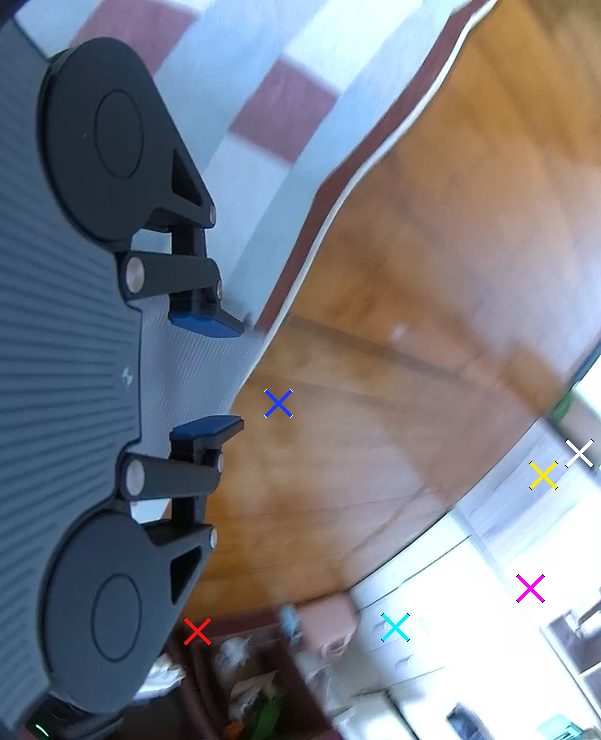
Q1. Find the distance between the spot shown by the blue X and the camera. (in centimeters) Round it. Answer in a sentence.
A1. The spot shown by the blue X lies at roughly 38cm from the camera.

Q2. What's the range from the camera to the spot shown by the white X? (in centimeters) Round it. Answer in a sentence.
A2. From the lens, the spot shown by the white X is about 85cm away.

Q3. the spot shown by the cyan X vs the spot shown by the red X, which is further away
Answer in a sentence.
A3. Comparing the spot shown by the cyan X with the spot shown by the red X, the object at greater depth is the spot shown by the cyan X.

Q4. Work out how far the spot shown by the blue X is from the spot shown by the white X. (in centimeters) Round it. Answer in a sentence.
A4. A straight line from the spot shown by the blue X to the spot shown by the white X would be 108cm long.

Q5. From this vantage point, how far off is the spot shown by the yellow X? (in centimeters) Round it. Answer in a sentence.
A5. From the lens, the spot shown by the yellow X is about 88cm away.

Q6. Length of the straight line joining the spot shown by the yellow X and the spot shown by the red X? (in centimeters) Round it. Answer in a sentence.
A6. The spot shown by the yellow X and the spot shown by the red X sit about 118cm from each other.

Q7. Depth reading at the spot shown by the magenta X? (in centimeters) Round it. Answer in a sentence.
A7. The spot shown by the magenta X has a depth from the camera of 79cm.

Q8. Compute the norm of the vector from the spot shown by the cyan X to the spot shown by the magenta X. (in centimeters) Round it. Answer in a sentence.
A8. Measured in 3D, the distance from the spot shown by the cyan X to the spot shown by the magenta X is 60cm.

